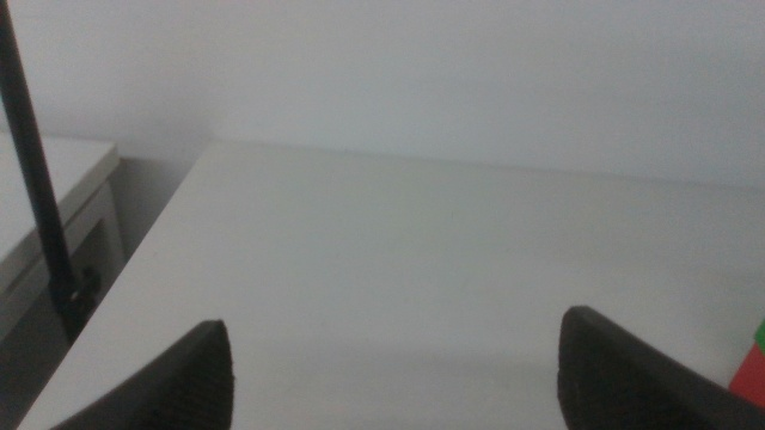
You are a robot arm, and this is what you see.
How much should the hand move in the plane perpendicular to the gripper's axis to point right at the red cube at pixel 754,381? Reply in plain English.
The move is 0.234 meters to the right and 0.150 meters down.

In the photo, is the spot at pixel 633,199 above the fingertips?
Yes.

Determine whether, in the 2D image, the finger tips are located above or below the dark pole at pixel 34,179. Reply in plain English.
In the 2D image, the finger tips are below the dark pole at pixel 34,179.

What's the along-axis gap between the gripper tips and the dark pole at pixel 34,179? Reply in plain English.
0.299 meters.

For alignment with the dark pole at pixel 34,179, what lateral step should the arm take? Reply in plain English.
It's 0.270 meters to the left.

